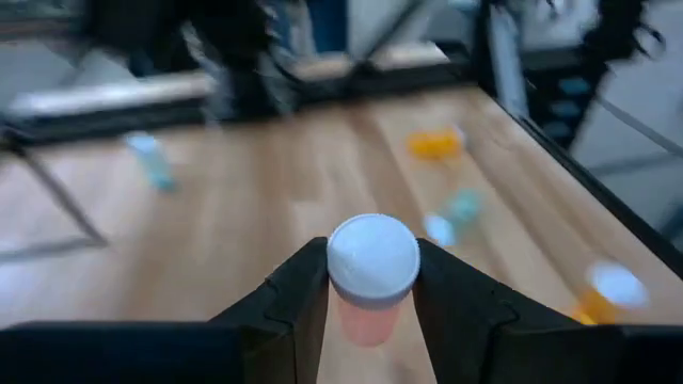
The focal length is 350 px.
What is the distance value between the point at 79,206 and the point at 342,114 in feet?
1.163

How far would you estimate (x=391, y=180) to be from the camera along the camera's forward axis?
0.403 m

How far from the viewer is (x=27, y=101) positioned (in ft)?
1.927

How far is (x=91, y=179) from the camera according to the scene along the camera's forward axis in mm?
438

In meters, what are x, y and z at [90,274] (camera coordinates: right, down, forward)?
(-0.244, 0.077, 0.329)

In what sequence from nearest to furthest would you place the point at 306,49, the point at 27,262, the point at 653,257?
the point at 653,257, the point at 27,262, the point at 306,49

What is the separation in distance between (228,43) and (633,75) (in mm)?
2889

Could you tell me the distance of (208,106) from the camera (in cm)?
50.8

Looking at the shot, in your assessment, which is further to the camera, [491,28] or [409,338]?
[491,28]

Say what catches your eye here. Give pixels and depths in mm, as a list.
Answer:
- white cap (371, 256): 95 mm

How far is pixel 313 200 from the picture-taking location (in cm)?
38.7

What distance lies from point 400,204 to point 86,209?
14.19 inches

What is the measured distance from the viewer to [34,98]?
23.66 inches

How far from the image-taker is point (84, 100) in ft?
1.895

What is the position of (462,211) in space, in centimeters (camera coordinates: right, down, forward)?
(11.6, 1.6, 33.8)

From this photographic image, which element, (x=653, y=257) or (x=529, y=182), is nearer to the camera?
(x=653, y=257)

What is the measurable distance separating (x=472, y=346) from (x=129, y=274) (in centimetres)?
34.9

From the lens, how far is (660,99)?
6.804 ft
